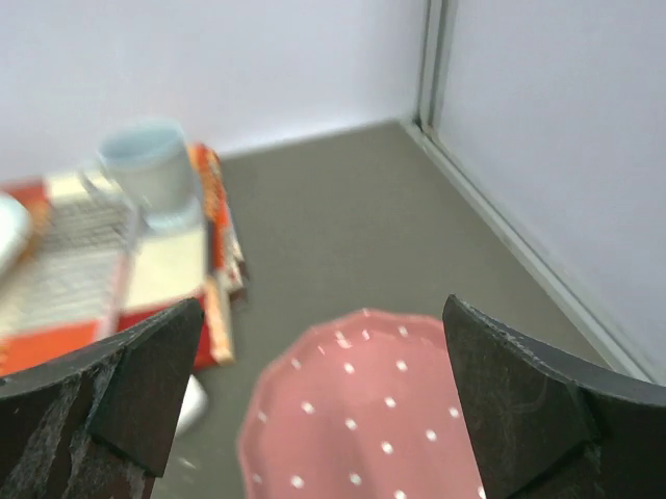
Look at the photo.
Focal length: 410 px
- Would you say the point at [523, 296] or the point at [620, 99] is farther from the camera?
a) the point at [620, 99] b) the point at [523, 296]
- b
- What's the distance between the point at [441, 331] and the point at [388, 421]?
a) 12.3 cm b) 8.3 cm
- b
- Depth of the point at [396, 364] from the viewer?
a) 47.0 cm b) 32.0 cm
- b
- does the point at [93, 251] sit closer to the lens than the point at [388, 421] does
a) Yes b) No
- b
